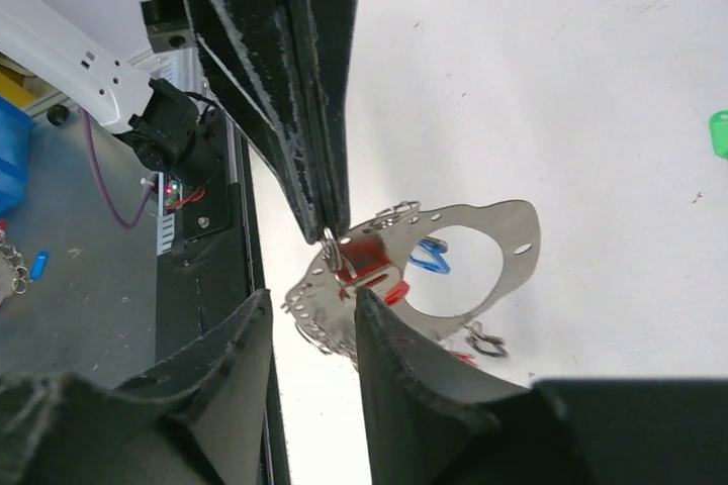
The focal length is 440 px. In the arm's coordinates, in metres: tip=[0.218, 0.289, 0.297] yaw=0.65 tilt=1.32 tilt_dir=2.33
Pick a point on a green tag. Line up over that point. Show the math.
Green tag: pixel (725, 121)
Spot straight below the gripper: (435, 384)
Offset right in the picture ≈ 0.270 m
Offset up in the picture ≈ 0.206 m
Picture right, in the arm's axes = (cos(yaw), sin(yaw)) = (cos(0.65), sin(0.65)) = (0.796, 0.605)
Picture up, in the arm's axes = (-sin(yaw), cos(yaw)) = (-0.605, 0.796)
Move = offset right · picture right + offset up · picture up = 0.270 · (0.796, 0.605) + 0.206 · (-0.605, 0.796) = (0.090, 0.327) m
Target = tip + move = (0.218, 0.289) + (0.090, 0.327) = (0.308, 0.616) m
Length of the move = √(0.090² + 0.327²) = 0.339 m
Lined up before moving (within 0.02 m)? 0.339 ≥ 0.02, so no
